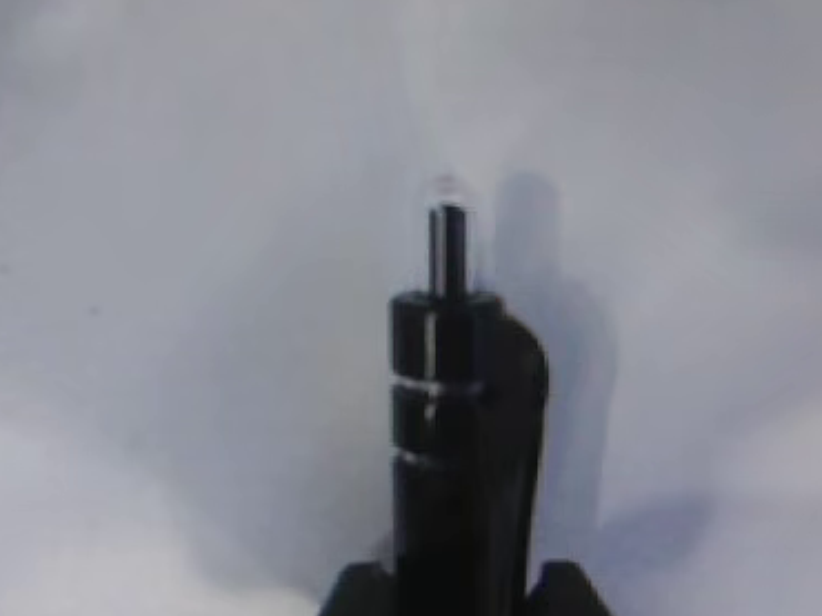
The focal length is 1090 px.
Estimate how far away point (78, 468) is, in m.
0.13
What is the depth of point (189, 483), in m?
0.13
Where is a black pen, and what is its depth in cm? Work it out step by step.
Location: (456, 454)
Endpoints: (391, 571), (524, 572)
Size in the image = √((524 - 391)² + (572 - 571)²) = 133 px
Actual size ≈ 1.4 cm
Distance = focal length × actual size / size in the image = 1090 × 1.4 / 133 = 11.5 cm
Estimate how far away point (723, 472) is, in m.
0.13
